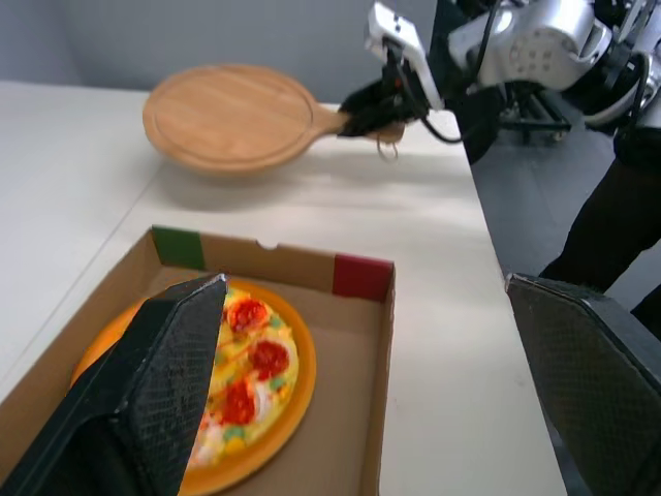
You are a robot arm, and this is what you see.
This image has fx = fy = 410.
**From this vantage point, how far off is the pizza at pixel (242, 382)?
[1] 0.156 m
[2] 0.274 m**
2

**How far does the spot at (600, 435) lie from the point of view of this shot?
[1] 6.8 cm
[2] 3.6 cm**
1

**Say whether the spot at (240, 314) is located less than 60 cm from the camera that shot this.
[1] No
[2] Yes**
2

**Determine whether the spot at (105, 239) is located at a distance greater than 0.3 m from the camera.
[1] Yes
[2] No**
1

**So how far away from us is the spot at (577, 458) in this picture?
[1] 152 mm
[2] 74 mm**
2

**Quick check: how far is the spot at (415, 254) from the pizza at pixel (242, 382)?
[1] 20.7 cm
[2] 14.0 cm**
1

